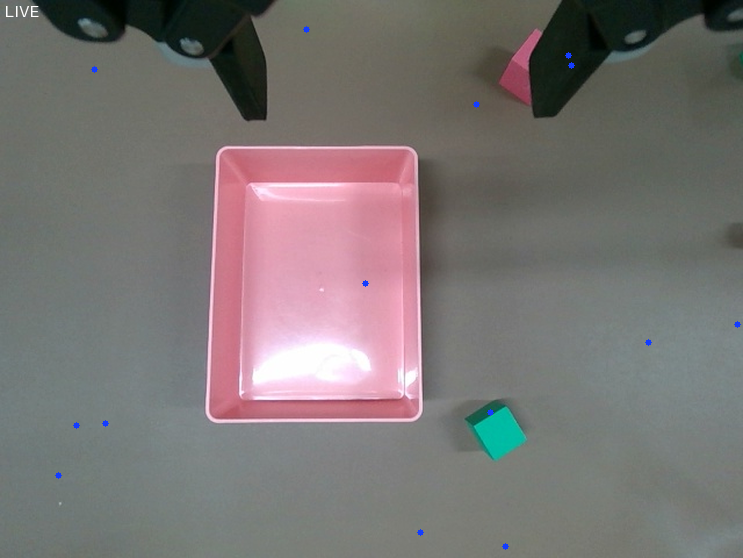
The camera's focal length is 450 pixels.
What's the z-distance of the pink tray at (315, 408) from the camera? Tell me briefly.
Somewhere near 0.543 m.
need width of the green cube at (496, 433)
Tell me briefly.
Looks like 0.053 m.
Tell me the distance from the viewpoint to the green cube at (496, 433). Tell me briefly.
About 0.548 m from the camera.
